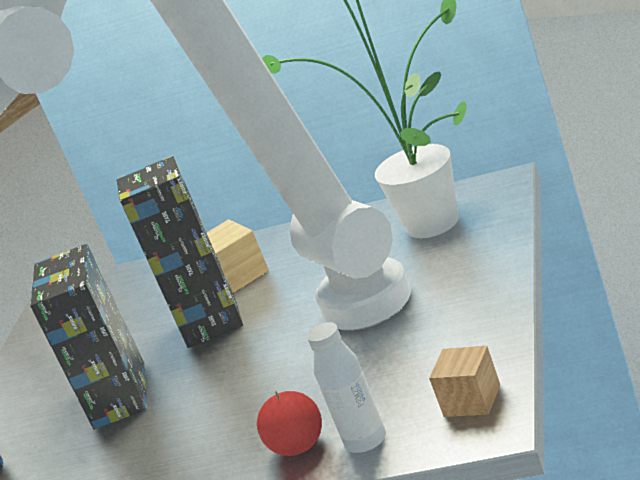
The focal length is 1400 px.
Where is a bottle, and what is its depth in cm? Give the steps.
Position in the image: (345, 390)
Edges: (319, 324), (369, 449)
Size in the image = sqrt((369 - 319)^2 + (449 - 324)^2) = 135 px
Real size ≈ 13.5 cm
Depth = focal length * real size / size in the image = 1400 * 13.5 / 135 = 140.0 cm
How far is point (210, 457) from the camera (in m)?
1.434
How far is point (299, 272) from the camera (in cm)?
171.9
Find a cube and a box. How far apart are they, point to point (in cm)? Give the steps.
Cube: pixel (237, 254), depth ≈ 171.9 cm
Box: pixel (179, 251), depth ≈ 159.7 cm
Difference in the image plane ≈ 5.9 cm
Depth difference = 171.9 - 159.7 = 12.2 cm
Straight-line distance = sqrt(difference in the image plane^2 + depth difference^2) = sqrt(5.9^2 + 12.2^2) = 13.6 cm
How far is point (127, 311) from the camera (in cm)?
178.7
